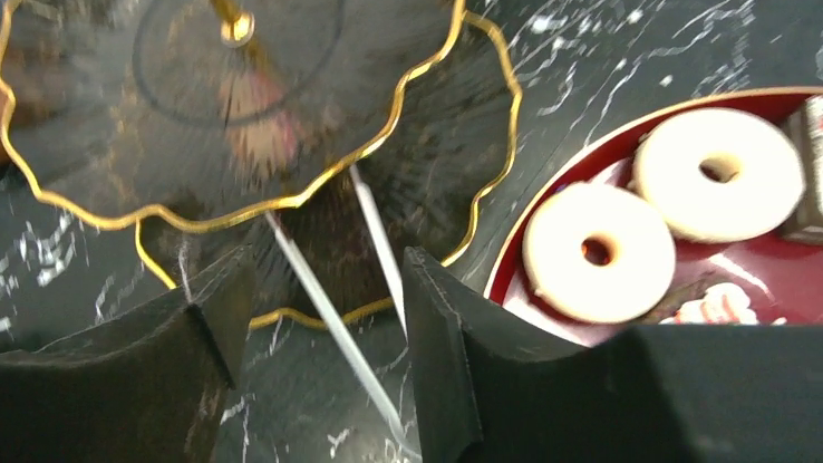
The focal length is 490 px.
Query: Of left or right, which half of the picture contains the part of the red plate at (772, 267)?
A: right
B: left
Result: A
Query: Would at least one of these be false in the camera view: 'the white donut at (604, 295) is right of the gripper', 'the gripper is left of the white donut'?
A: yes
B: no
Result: B
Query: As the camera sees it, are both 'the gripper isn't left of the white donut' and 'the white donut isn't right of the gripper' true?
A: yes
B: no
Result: B
